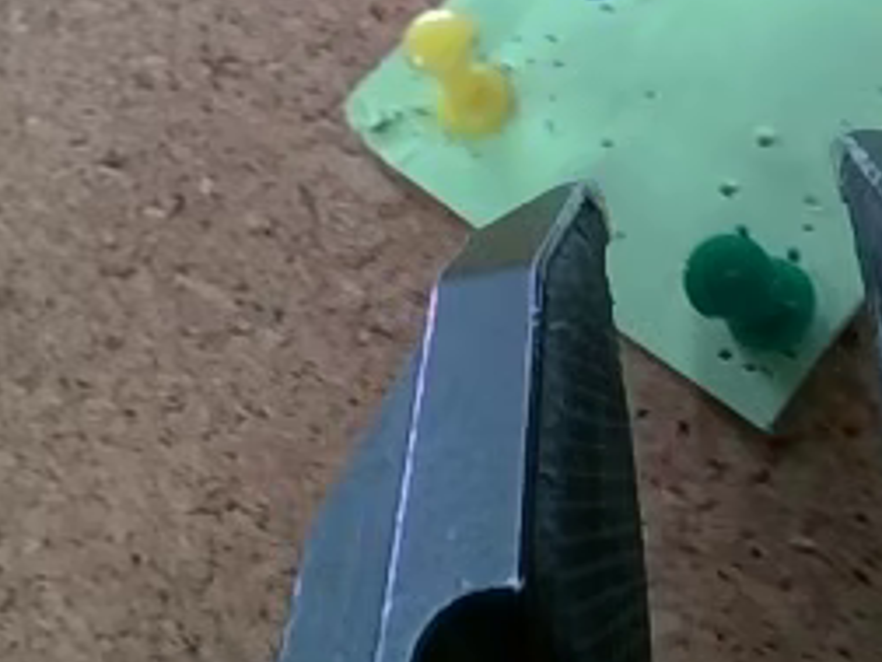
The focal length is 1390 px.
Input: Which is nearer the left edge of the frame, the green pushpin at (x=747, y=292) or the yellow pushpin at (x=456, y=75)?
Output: The yellow pushpin.
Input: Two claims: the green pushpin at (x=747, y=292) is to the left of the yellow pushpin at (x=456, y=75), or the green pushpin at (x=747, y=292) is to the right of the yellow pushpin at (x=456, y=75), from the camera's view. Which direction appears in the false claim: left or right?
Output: Left.
